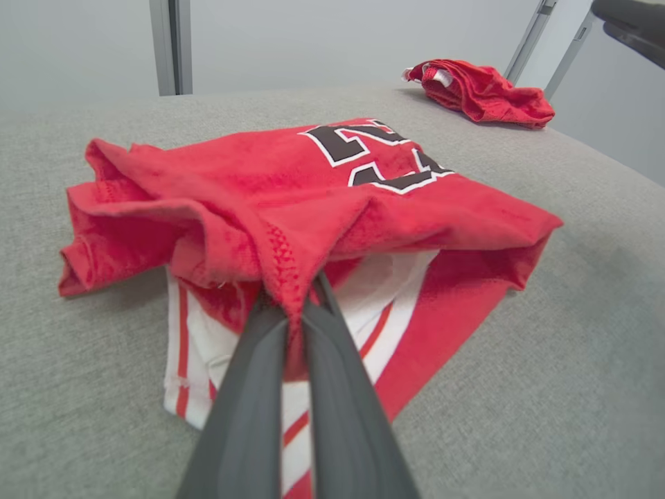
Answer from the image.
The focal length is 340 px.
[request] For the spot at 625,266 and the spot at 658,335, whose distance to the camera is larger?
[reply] the spot at 625,266
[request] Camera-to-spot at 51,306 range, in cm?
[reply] approx. 14 centimetres
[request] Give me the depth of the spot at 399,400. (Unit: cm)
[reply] approx. 15 centimetres
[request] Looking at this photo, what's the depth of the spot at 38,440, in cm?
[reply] approx. 11 centimetres
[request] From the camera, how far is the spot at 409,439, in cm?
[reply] approx. 14 centimetres
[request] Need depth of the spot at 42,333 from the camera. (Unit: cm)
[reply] approx. 13 centimetres
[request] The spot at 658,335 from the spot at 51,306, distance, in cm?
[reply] approx. 34 centimetres
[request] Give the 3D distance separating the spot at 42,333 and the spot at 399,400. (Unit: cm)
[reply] approx. 15 centimetres
